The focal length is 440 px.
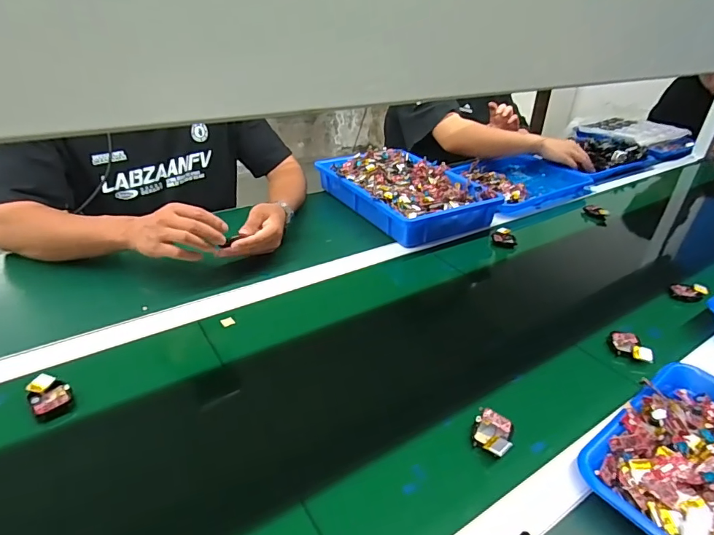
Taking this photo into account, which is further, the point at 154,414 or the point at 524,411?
the point at 154,414

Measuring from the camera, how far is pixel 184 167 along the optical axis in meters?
0.88

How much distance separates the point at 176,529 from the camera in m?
0.76

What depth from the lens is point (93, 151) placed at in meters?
0.79

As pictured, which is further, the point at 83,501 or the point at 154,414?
the point at 154,414

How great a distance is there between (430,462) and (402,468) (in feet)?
0.09

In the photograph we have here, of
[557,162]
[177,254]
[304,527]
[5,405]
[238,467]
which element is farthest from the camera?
[557,162]

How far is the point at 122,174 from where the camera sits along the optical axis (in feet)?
2.69

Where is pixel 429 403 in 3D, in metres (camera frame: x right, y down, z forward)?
(0.262, 0.484, 1.559)

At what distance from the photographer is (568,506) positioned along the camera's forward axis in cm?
39.6

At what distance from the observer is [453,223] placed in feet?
2.65

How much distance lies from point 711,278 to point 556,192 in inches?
17.75

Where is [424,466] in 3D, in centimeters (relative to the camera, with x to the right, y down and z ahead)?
(6.8, 19.8, 43.4)

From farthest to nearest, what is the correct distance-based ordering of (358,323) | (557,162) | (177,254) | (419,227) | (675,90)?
(675,90) → (358,323) → (557,162) → (419,227) → (177,254)

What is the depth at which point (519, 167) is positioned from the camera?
1168 millimetres

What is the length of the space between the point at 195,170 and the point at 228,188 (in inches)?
3.62

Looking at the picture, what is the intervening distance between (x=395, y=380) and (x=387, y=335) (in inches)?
6.34

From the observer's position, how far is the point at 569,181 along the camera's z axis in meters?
1.07

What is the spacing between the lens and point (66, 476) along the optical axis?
660 mm

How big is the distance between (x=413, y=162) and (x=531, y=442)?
70.8cm

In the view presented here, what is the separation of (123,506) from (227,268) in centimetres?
41.5

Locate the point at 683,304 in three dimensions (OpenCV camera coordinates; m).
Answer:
(0.524, 0.059, 0.690)

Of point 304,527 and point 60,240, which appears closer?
point 304,527
